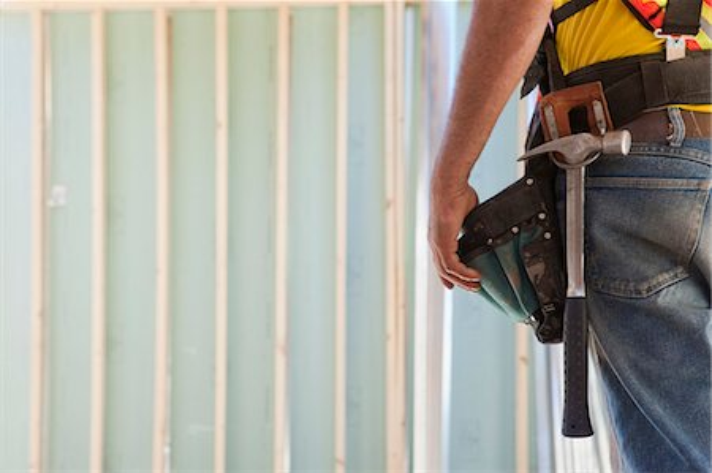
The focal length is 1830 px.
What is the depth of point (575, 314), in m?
2.043
